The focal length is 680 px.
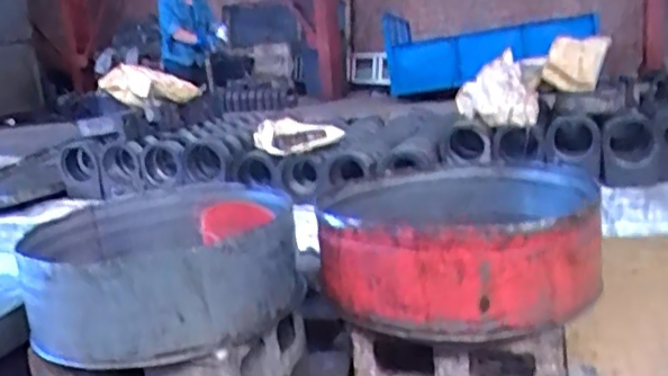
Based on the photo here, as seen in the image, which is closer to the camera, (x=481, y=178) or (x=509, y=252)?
(x=509, y=252)

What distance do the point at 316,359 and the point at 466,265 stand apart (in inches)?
18.52

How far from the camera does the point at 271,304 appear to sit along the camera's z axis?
1.31 metres

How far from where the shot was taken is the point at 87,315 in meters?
1.20

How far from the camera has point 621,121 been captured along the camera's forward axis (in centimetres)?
258.4

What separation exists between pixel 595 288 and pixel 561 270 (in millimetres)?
73

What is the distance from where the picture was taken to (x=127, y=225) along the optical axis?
165.6 cm

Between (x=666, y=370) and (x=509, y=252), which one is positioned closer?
(x=509, y=252)

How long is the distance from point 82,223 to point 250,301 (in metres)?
0.58

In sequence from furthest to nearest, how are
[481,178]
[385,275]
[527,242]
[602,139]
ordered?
[602,139] > [481,178] > [385,275] > [527,242]

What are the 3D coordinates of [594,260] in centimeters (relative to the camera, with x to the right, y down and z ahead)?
(42.9, 12.0, 112.4)

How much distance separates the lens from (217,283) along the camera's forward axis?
1.25 m

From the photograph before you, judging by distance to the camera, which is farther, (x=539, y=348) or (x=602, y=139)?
(x=602, y=139)

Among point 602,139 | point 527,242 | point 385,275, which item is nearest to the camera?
point 527,242

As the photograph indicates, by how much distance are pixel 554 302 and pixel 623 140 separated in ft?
5.81

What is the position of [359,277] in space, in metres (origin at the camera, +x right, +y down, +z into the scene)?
(0.045, 0.160, 1.222)

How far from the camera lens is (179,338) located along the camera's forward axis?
1.22 metres

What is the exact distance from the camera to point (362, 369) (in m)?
1.32

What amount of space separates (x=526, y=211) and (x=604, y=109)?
1.18 m

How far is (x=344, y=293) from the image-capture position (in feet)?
4.18

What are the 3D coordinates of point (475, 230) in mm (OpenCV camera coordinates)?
(224, 67, 1082)

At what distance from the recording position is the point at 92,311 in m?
1.20

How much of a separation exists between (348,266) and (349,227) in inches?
2.81
